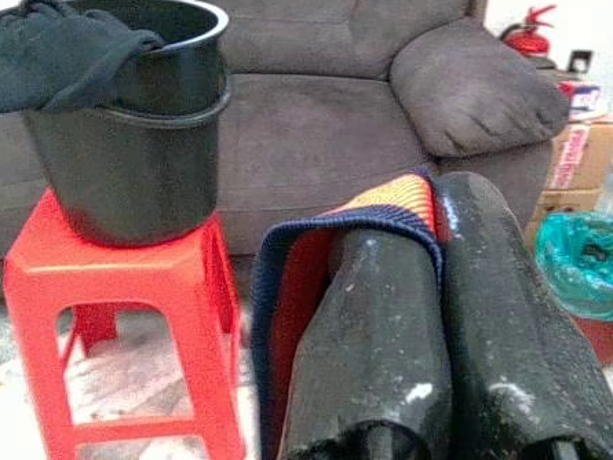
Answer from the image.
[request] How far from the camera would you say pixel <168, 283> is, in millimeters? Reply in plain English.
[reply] Around 789 mm.
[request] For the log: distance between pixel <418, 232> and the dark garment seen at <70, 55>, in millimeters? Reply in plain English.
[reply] Just about 624 mm.
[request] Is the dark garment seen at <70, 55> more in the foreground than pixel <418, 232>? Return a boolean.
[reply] False
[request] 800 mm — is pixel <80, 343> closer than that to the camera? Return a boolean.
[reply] False
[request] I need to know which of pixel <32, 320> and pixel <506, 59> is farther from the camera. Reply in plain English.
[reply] Pixel <506, 59> is further.
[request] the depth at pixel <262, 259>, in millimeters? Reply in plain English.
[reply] Somewhere near 85 mm.
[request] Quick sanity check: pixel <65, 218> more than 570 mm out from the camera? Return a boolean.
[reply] True
